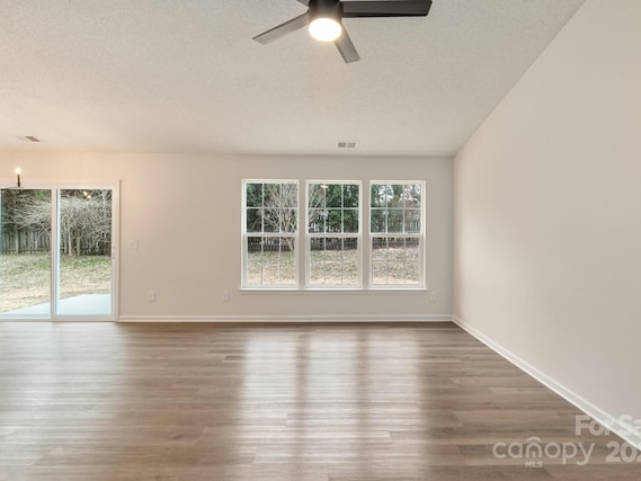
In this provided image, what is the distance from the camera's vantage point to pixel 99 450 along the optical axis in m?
1.96

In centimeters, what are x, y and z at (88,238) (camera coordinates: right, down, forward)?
(-330, -3, 489)

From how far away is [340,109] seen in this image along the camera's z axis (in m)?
3.69

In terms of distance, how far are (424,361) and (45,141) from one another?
537 centimetres

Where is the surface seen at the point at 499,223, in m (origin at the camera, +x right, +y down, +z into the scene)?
(1.91, -0.18, 3.51)

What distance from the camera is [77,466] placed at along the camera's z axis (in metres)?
1.82

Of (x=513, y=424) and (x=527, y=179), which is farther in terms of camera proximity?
(x=527, y=179)

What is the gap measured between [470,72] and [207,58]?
2.37 meters

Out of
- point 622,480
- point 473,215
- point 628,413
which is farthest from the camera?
point 473,215

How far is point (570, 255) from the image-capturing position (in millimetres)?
2486

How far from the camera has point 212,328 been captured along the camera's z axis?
449 cm

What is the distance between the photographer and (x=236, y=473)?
175 cm

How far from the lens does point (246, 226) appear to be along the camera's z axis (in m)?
4.93

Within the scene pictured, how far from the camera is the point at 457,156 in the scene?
15.2 feet

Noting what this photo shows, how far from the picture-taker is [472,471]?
5.68 feet

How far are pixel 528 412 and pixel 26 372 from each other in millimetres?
4174

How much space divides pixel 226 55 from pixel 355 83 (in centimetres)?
120

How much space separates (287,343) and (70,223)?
366 cm

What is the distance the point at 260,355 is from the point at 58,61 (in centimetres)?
325

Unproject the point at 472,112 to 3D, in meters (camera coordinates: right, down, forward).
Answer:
(1.69, -1.42, 3.66)

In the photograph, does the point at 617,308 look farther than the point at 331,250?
No

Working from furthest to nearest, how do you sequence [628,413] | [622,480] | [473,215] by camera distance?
[473,215], [628,413], [622,480]

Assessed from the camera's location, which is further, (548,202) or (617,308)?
(548,202)
